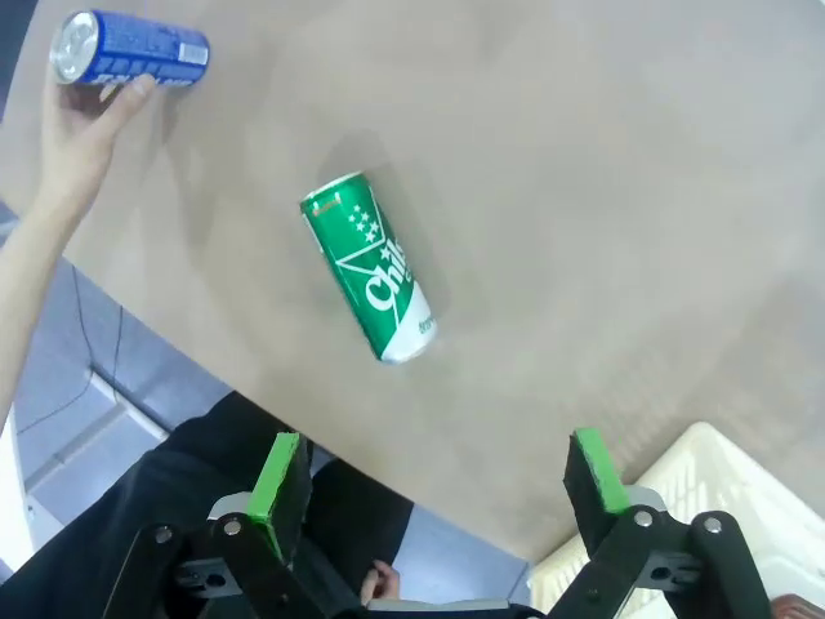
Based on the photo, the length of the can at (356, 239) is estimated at 13.0 centimetres.
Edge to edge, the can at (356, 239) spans 4.9 centimetres.
